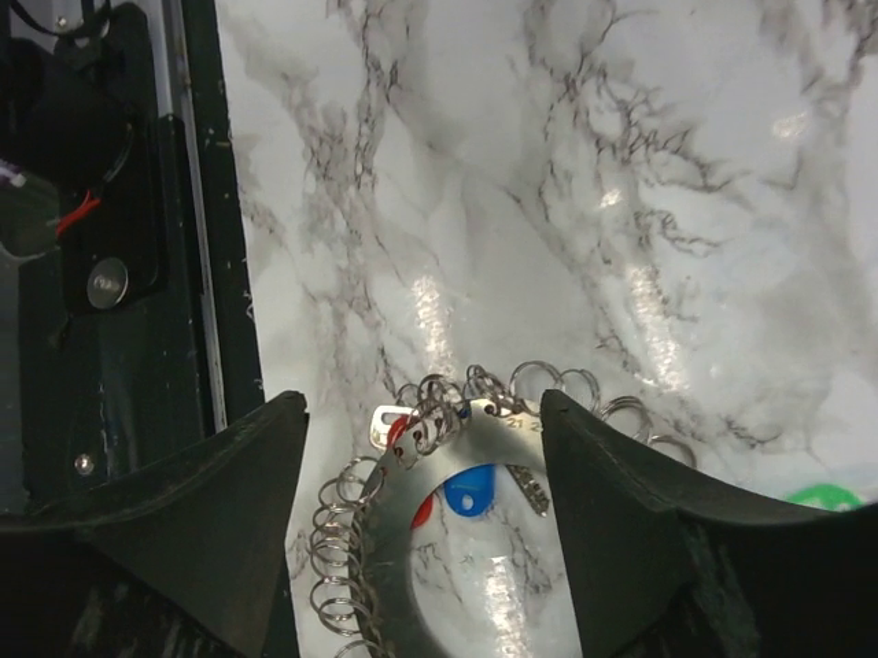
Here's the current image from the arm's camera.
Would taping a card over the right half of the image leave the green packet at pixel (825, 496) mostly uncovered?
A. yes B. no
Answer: B. no
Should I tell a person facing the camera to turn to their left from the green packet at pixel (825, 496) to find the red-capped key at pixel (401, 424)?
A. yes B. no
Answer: B. no
